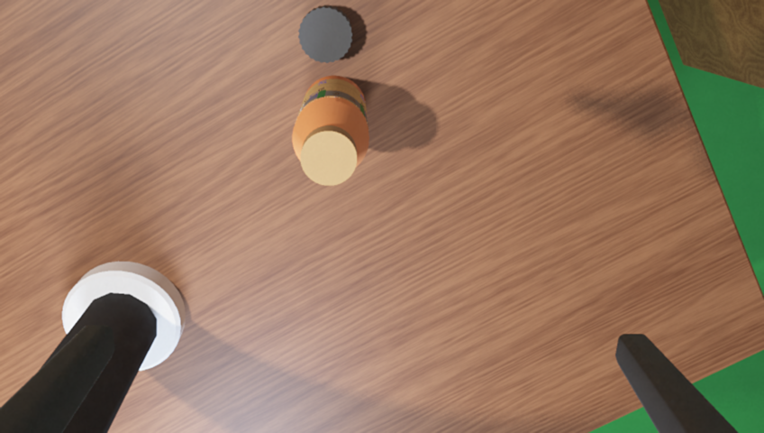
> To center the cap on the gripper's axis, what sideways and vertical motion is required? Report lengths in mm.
31 millimeters to the left; 21 millimeters up
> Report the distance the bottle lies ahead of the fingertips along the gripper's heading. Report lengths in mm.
236 millimeters
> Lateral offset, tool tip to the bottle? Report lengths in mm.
21 millimeters to the left
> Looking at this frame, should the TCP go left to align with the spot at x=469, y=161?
no
